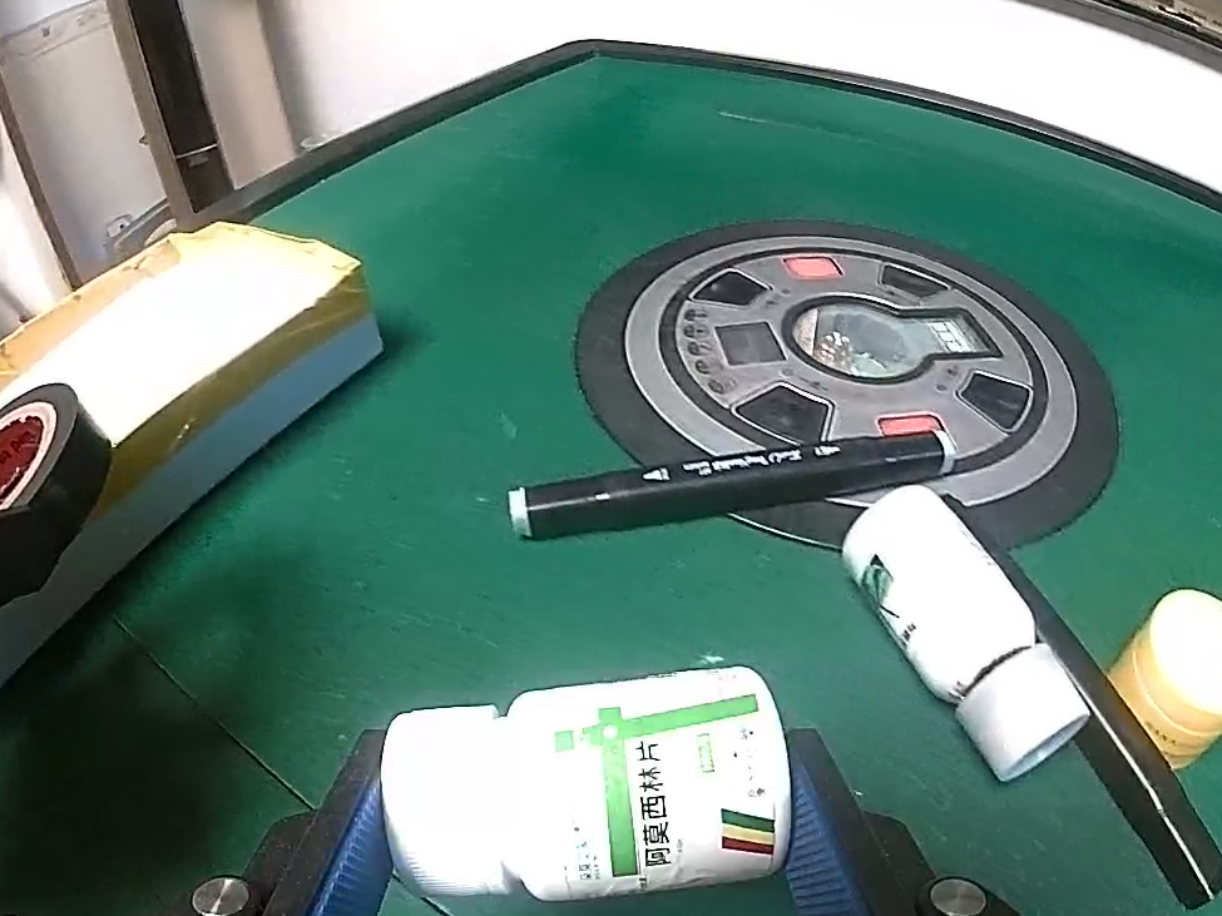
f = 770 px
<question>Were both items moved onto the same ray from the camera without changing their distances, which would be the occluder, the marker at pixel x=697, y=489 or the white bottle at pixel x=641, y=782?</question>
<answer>the white bottle</answer>
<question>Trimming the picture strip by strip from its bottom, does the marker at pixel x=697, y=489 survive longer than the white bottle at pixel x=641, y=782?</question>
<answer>yes</answer>
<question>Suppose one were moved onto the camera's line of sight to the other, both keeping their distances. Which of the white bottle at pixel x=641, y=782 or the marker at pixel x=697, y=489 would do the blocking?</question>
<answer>the white bottle</answer>
